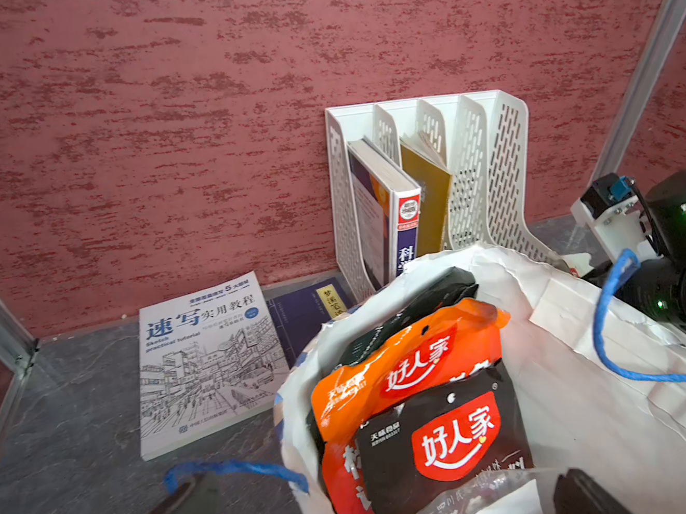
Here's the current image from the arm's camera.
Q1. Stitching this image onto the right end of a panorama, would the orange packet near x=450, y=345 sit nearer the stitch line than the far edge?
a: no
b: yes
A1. a

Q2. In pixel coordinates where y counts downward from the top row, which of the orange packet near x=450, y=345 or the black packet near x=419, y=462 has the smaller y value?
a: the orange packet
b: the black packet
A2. a

